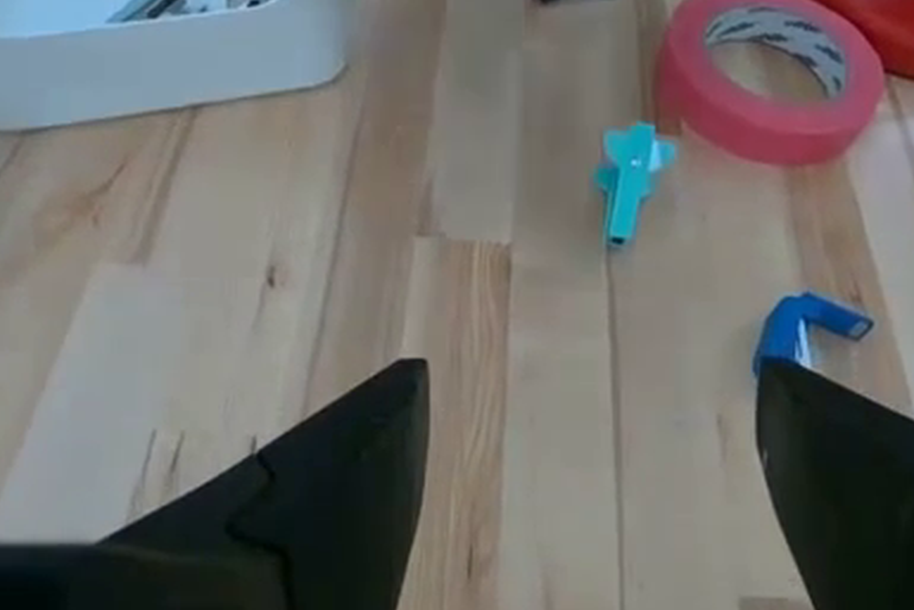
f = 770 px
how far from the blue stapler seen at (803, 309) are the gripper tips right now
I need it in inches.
The straight-line distance between the gripper tips and the blue stapler seen at (803, 309) is 9.8 in.
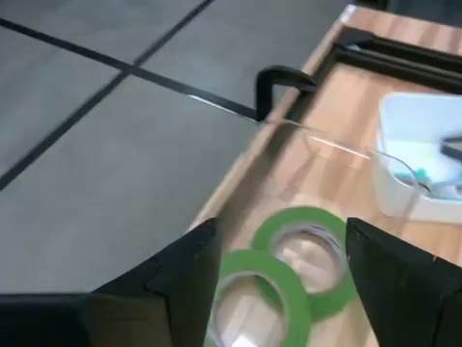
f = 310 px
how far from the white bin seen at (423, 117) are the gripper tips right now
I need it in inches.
The straight-line distance between the gripper tips and the white bin seen at (423, 117) is 14.4 in.
